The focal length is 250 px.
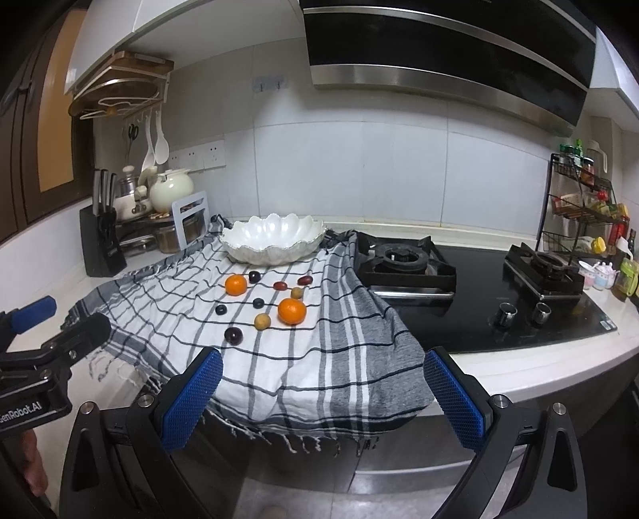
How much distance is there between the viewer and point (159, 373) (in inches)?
11.61

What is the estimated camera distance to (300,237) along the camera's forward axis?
0.723m

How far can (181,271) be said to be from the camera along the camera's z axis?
0.566 meters

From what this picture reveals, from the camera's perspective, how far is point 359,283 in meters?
0.435

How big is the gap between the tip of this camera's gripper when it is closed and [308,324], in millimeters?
269

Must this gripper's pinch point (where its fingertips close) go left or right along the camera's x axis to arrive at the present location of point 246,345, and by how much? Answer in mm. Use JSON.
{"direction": "left", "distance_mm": 118}

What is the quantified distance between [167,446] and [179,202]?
70.5cm

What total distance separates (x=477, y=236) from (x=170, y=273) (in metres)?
0.926

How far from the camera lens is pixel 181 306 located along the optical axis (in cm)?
43.6

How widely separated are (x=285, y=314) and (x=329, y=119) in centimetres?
57.2

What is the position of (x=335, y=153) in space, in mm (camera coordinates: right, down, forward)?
(37, -357, 668)

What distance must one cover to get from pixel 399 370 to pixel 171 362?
0.320 m

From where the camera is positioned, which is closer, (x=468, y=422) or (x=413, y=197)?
(x=468, y=422)

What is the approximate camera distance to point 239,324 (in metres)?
0.393

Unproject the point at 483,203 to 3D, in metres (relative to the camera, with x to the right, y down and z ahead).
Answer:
(0.529, -0.236, 0.664)

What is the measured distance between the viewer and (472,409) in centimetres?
6.3

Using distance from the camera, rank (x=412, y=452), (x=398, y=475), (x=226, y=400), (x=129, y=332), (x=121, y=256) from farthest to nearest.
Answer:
(x=121, y=256)
(x=398, y=475)
(x=412, y=452)
(x=129, y=332)
(x=226, y=400)

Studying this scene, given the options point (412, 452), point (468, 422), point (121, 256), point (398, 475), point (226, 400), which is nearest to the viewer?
point (468, 422)

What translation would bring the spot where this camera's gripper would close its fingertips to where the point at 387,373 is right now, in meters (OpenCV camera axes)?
(0.078, 0.087, 0.152)

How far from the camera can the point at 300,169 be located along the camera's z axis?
70.3 centimetres

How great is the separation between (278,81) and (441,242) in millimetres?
722

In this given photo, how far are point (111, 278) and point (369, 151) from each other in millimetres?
880

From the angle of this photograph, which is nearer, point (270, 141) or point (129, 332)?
point (129, 332)

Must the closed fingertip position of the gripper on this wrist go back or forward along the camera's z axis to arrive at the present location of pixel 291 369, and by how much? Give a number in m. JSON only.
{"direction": "forward", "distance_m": 0.171}

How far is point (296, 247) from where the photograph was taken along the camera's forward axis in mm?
540

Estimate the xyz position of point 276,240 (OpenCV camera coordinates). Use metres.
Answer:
(-0.140, -0.100, 0.720)

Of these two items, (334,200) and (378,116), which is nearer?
(378,116)
